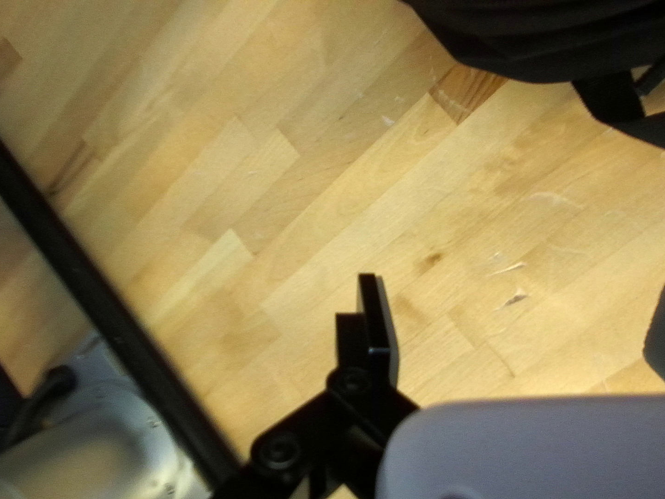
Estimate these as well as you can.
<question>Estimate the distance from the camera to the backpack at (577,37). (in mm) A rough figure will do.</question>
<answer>It's roughly 186 millimeters from the lens.</answer>
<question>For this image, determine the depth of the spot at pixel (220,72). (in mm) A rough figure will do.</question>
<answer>About 338 millimeters from the camera.</answer>
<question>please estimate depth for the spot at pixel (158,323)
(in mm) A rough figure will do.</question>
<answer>Roughly 379 millimeters from the viewpoint.</answer>
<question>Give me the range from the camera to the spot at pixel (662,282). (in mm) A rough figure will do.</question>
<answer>The camera is 272 millimeters from the spot at pixel (662,282).</answer>
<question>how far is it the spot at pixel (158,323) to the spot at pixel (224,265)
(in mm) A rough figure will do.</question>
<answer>About 79 millimeters, straight-line.</answer>
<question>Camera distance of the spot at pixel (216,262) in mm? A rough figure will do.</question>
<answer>Somewhere near 357 millimeters.</answer>
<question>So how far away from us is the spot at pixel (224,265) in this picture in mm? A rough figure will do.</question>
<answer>The spot at pixel (224,265) sits about 356 millimeters away.</answer>
